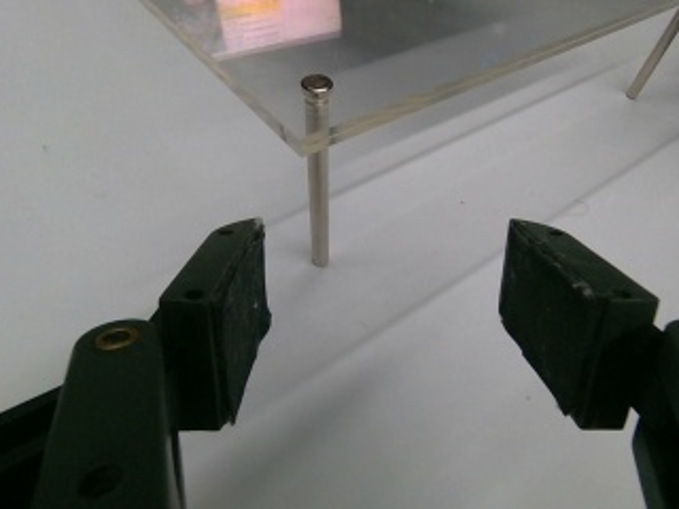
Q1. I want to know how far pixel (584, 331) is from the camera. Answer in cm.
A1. I'd estimate 7.5 cm.

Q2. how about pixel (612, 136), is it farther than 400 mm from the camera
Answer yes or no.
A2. no

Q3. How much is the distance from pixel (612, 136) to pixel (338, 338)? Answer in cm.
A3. 18.5 cm or so.

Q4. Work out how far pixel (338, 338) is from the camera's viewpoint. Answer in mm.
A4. Roughly 153 mm from the viewpoint.

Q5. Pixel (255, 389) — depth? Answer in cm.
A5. That's 14.1 cm.

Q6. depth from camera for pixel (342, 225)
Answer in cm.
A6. Roughly 17.8 cm from the viewpoint.

